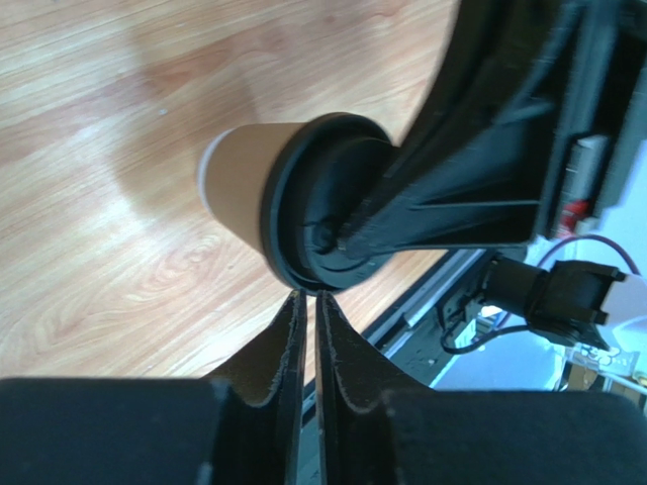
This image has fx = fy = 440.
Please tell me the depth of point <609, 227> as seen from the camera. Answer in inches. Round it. I'd estimate 28 in.
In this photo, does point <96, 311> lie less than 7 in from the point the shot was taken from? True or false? False.
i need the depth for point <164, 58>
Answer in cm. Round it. Looks like 22 cm.
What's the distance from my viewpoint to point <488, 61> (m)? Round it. Maybe 0.15 m.
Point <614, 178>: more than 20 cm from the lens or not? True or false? False.
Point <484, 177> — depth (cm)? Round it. I'd say 17 cm.
